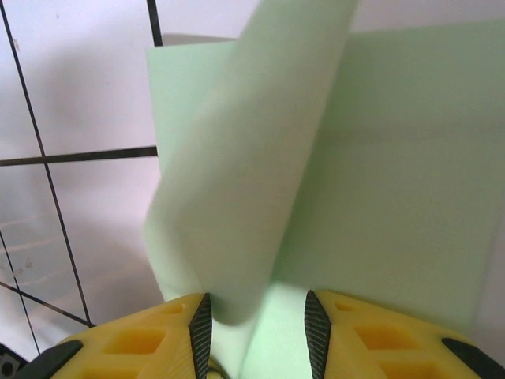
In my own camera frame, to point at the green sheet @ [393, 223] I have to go up.
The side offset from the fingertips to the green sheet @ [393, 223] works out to 3.3 cm right.
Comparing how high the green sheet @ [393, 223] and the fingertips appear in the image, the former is higher.
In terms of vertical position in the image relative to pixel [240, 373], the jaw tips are further up.
